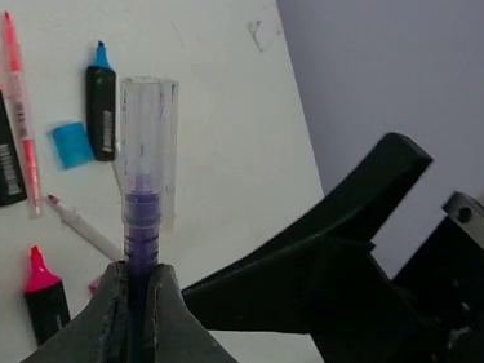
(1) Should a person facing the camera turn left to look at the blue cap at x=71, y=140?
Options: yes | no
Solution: no
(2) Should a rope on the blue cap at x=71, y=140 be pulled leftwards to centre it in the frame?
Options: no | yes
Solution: no
